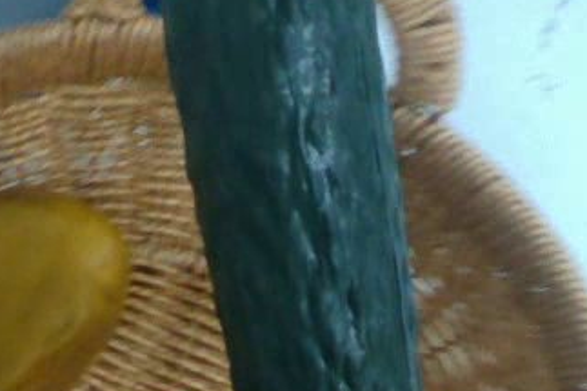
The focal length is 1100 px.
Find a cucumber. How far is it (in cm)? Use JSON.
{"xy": [268, 4], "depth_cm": 14.4}
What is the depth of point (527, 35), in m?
0.404
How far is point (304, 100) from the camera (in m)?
0.147
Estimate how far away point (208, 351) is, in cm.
35.4
